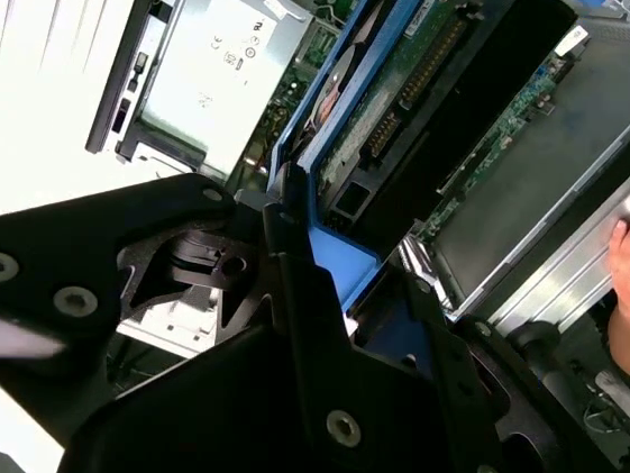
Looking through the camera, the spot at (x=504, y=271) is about 38 centimetres away.
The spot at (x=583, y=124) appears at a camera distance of 38 centimetres.
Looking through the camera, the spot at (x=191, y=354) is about 65 centimetres away.
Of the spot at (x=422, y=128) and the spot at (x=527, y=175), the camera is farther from the spot at (x=527, y=175).
